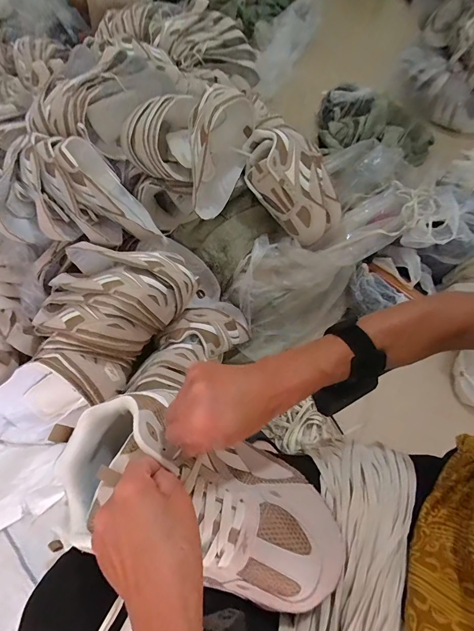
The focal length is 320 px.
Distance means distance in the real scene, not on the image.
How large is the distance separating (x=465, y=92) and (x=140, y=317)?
1.645 m

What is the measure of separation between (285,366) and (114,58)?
798 mm

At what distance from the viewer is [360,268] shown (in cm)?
78.5

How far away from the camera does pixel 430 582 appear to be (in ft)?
0.862

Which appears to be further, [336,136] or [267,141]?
[336,136]

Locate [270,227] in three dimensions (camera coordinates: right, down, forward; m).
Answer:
(0.084, -0.224, 0.805)

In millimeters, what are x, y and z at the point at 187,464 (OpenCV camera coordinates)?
(-44, 133, 284)

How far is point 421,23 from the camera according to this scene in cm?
122.1

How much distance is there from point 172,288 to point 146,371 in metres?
0.169

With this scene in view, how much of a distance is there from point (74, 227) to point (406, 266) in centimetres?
75.7

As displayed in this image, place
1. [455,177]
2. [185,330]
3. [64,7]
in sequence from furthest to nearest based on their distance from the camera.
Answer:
[64,7], [455,177], [185,330]

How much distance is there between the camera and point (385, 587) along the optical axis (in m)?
0.271

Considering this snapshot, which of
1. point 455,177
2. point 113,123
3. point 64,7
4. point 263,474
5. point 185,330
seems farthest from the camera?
point 64,7

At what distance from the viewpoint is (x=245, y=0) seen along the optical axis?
1541 mm

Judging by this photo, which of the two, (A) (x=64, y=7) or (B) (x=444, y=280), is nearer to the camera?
(B) (x=444, y=280)

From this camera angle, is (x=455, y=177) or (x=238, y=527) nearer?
(x=238, y=527)

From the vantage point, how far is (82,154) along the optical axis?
0.692 m

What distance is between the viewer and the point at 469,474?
1.019 ft

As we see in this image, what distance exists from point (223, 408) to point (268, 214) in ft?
2.105

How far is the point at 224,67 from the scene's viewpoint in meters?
0.947

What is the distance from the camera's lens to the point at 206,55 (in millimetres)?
940

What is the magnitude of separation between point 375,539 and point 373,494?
36mm

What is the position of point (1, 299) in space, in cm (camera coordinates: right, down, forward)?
(-50.1, -3.4, 67.3)
